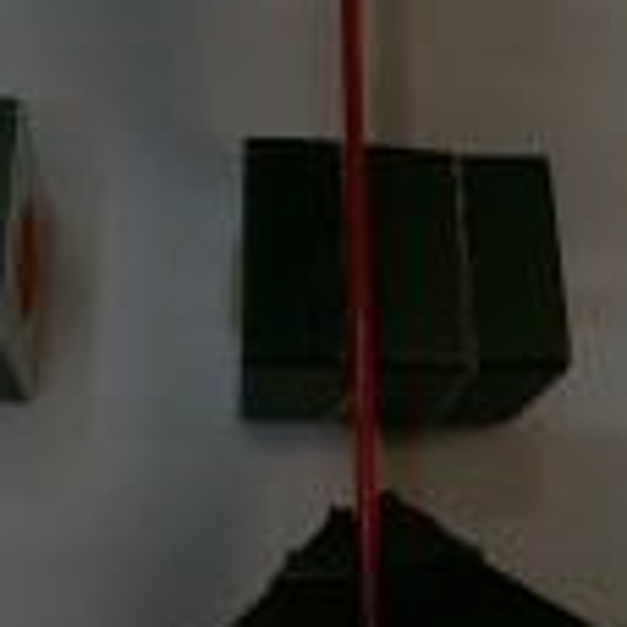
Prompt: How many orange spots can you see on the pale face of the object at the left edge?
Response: I can see one orange spot.

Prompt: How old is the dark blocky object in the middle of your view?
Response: I can't tell how old it is from the photo.

Prompt: Has pixel column 464, row 30 got more than 40 cm of space between it and the camera? True or false?
Response: False.

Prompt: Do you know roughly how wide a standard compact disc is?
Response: A standard compact disc is about 12 centimetres wide.

Prompt: What depth would a depth sensor at the camera report for the sushi roll at column 404, row 283? [centimeters]
Response: 16.1 cm.

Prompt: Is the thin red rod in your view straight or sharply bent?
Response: Straight

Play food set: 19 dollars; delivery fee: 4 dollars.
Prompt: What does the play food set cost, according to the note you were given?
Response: The play food set costs 19 dollars.

